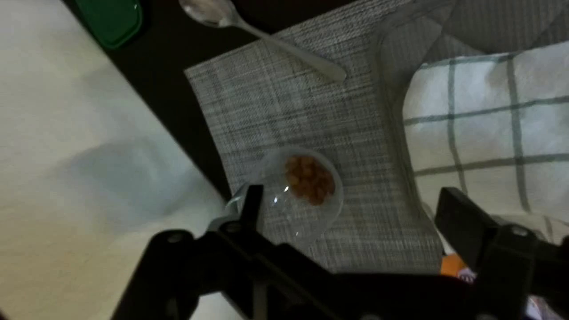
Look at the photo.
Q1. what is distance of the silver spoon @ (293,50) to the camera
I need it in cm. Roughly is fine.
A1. 29 cm

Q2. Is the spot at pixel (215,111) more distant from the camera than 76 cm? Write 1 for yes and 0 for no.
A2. 0

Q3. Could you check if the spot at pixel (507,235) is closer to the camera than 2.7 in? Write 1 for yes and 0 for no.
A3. 0

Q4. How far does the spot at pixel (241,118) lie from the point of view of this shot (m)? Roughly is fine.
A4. 0.35 m

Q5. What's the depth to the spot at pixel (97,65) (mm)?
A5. 403 mm

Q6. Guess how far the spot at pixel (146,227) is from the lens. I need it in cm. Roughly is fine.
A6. 35 cm

